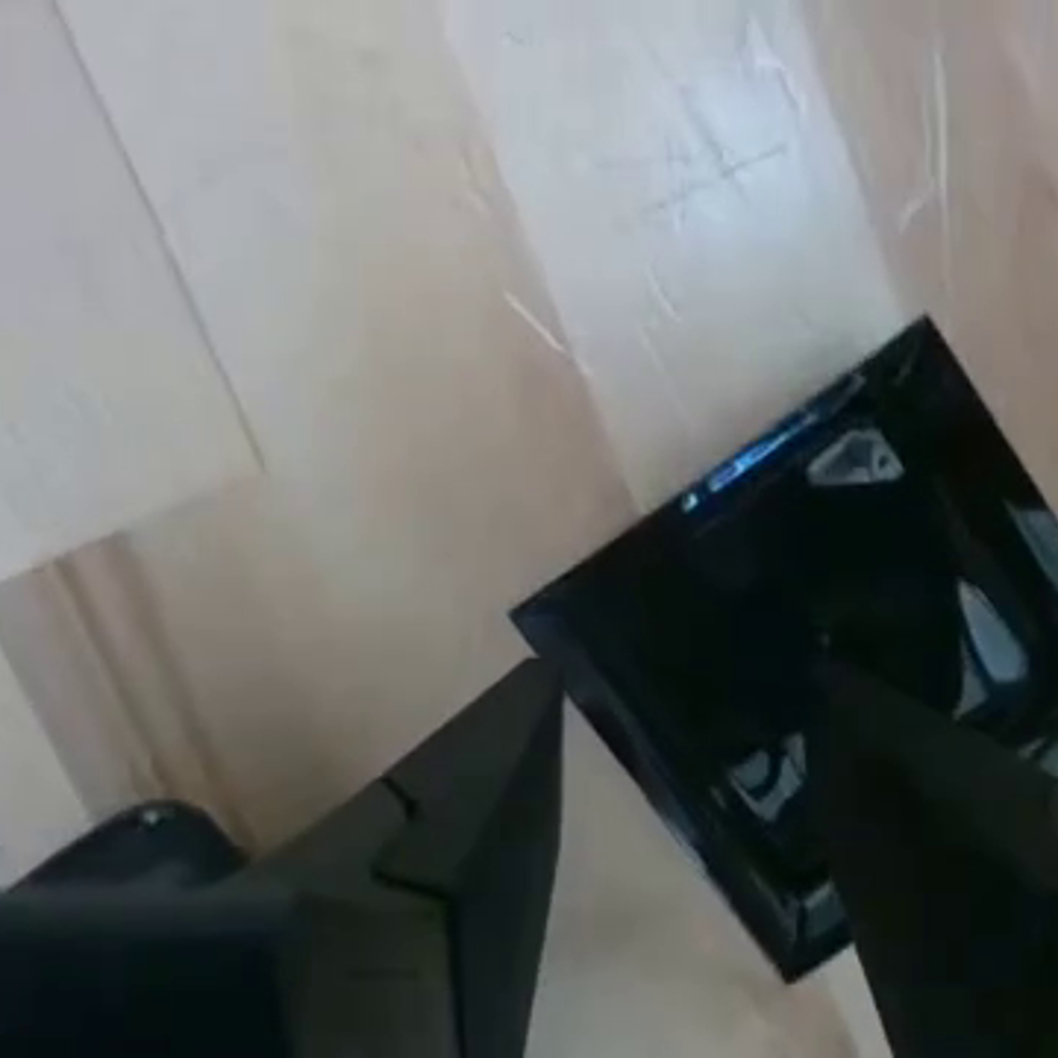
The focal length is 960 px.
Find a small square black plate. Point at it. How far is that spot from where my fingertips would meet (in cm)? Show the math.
Where the fingertips would meet: pixel (689, 699), depth ≈ 10.9 cm
Small square black plate: pixel (865, 545), depth ≈ 11.9 cm
Ahead = object depth - fingertip depth = 11.9 - 10.9 = 1.0 cm
Right of the fingertips ≈ 2.3 cm
Down from the fingertips ≈ -1.7 cm
Total distance = sqrt(ahead^2 + right^2 + down^2) = sqrt(1.0^2 + 2.3^2 + (-1.7)^2) = 3.0 cm
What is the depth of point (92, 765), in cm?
13.2
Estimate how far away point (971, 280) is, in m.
0.131
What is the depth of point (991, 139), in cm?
12.9
